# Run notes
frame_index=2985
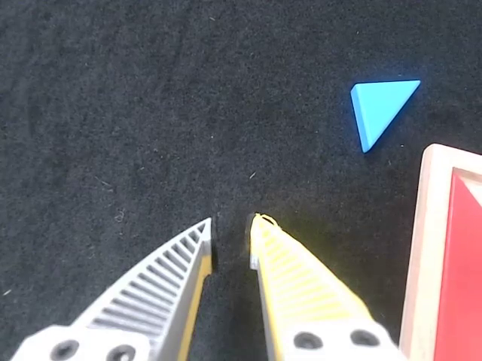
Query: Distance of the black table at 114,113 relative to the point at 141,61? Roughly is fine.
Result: Close to 3 centimeters.
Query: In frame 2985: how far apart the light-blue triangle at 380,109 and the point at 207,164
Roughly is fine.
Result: Somewhere around 9 centimeters.
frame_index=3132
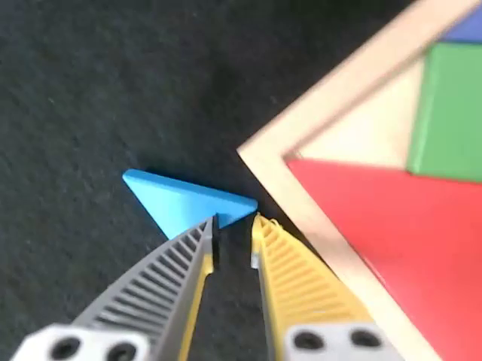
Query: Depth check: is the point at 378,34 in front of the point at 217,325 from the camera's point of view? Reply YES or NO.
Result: YES
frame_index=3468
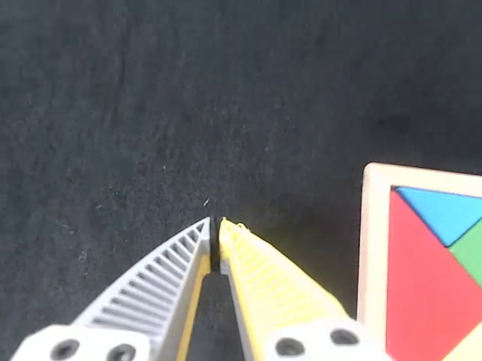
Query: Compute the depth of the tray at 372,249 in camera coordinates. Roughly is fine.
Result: Its depth is about 16 centimeters.
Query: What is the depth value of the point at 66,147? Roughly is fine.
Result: 17 centimeters from the camera.
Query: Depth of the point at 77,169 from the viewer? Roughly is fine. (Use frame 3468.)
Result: Close to 17 centimeters.
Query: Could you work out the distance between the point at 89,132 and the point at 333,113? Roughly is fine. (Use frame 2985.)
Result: It comes to 12 centimeters.
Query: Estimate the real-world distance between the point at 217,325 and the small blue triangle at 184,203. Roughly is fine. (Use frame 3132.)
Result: Around 5 centimeters.
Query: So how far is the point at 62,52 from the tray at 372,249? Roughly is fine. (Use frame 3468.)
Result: Best guess: 18 centimeters.
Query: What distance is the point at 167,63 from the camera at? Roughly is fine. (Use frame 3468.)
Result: Somewhere near 18 centimeters.
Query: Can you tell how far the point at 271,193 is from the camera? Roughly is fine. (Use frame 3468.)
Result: It's about 17 centimeters away.
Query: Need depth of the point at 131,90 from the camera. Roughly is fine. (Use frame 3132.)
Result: I'd say 12 centimeters.
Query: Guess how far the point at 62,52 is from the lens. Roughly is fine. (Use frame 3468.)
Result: Approximately 18 centimeters.
